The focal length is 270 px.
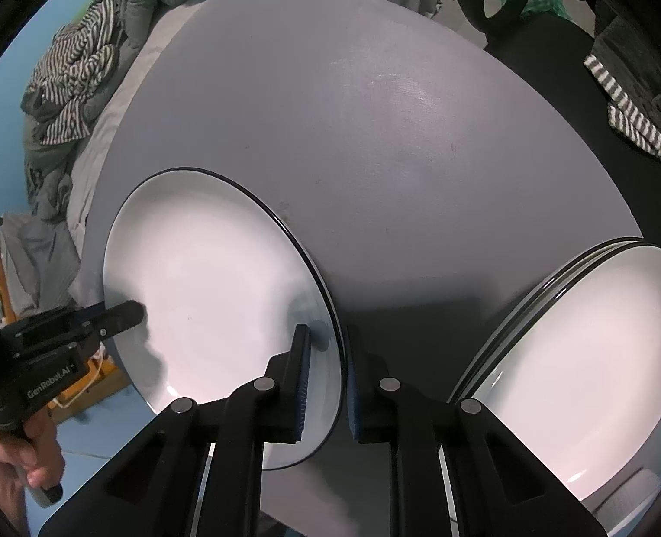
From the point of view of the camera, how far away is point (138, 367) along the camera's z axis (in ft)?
0.466

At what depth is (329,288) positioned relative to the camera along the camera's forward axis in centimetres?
12.5

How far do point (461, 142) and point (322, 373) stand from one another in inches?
4.81

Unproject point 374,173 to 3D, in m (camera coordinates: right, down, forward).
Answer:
(0.020, -0.042, 0.111)

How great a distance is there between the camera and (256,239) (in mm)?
122

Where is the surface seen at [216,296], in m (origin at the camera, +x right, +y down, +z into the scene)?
(-0.062, 0.016, 0.136)

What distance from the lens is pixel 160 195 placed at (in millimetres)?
121

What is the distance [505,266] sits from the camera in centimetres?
10.2

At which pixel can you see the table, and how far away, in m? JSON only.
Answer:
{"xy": [379, 137], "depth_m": 0.108}

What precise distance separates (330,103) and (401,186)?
0.174ft

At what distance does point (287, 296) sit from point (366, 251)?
0.042 metres

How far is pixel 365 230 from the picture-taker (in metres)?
0.117

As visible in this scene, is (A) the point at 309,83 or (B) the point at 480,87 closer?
(B) the point at 480,87

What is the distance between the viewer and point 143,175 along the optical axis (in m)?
0.148

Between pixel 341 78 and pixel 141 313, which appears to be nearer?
pixel 341 78

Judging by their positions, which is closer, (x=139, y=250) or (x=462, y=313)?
(x=462, y=313)

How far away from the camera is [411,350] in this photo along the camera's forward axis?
12.0 centimetres

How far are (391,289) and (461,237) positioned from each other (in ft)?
0.129
